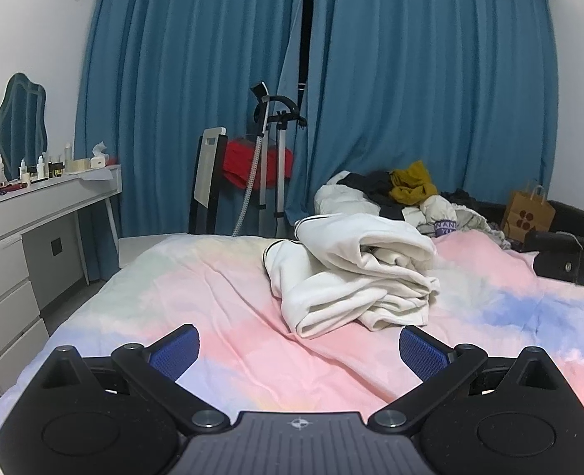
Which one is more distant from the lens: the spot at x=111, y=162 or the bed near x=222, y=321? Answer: The spot at x=111, y=162
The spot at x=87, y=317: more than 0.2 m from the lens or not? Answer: Yes
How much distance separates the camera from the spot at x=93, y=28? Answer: 1.452 m
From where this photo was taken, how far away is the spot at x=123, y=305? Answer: 0.466 m
